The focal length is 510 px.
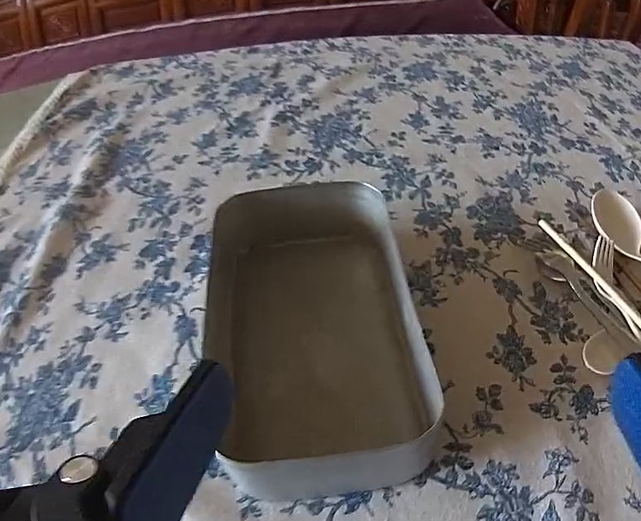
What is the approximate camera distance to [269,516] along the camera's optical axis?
0.255 meters

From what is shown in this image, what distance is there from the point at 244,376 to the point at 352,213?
0.148 meters

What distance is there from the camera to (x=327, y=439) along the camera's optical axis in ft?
0.933

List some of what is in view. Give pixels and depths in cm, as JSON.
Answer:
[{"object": "gray metal tray", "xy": [317, 321], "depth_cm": 34.9}, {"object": "blue flower tablecloth", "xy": [341, 108], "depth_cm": 56.7}]

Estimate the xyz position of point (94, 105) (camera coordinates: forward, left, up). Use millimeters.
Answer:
(627, 319, 201)

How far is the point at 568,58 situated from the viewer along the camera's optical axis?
2.181ft

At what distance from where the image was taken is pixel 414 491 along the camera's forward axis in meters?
0.256

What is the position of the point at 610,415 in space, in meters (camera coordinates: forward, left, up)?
(0.269, -0.175, -0.101)

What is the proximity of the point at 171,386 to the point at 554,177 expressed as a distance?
1.268ft

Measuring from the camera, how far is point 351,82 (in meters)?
0.618

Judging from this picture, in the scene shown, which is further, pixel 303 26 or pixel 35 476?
pixel 303 26

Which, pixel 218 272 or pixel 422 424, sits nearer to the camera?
pixel 422 424

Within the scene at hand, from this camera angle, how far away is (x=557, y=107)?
1.796 ft

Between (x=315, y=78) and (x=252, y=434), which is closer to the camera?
(x=252, y=434)

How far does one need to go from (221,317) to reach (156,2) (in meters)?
1.263

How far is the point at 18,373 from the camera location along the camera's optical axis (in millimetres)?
332

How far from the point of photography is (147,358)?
0.338 metres

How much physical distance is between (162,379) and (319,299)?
0.125 meters
